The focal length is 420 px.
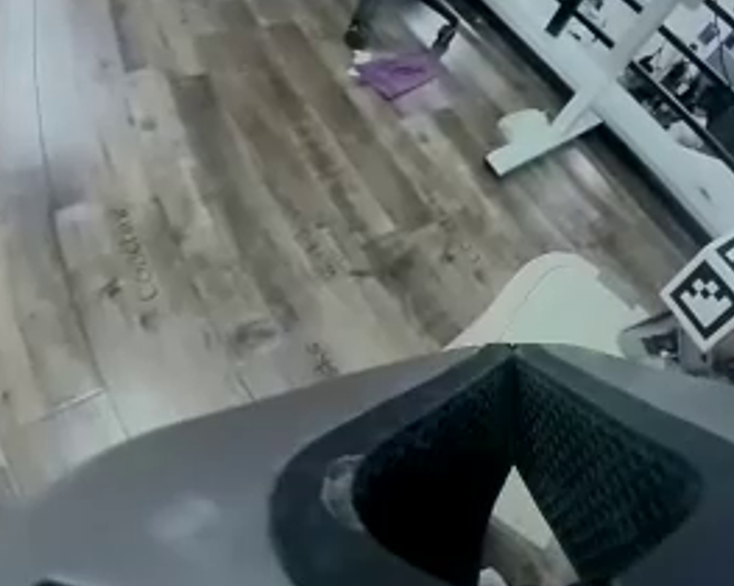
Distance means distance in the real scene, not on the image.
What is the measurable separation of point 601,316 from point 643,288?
2.431ft

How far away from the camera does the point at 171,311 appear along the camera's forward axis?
0.760 m

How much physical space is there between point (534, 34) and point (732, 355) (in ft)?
4.970

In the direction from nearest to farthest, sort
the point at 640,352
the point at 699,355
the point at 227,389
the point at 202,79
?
the point at 699,355
the point at 640,352
the point at 227,389
the point at 202,79

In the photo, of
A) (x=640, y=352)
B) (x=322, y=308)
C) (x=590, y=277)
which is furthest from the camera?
(x=322, y=308)

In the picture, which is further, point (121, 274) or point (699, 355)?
point (121, 274)

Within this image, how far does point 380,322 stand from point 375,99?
2.004ft

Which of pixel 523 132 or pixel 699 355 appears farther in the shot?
pixel 523 132

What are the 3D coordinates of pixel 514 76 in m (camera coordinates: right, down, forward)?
(0.502, -0.755, 1.295)

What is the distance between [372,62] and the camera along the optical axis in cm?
111.9

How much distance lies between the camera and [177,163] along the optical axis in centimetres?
85.7

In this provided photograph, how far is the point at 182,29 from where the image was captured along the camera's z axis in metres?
0.992

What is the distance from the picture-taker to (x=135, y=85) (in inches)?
35.33

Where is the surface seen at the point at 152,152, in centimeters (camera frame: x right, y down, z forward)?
(-45.7, -25.9, 85.4)

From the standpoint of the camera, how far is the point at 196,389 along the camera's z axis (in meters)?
0.728

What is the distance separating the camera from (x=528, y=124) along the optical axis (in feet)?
3.642

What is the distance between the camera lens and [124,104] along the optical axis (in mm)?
871

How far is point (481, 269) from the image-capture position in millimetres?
941

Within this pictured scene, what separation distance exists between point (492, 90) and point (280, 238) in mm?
866

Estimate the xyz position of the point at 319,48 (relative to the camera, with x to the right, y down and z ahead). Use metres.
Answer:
(-0.170, -0.671, 1.094)

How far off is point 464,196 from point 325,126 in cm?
38.4

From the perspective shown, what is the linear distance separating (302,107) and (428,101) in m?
0.370
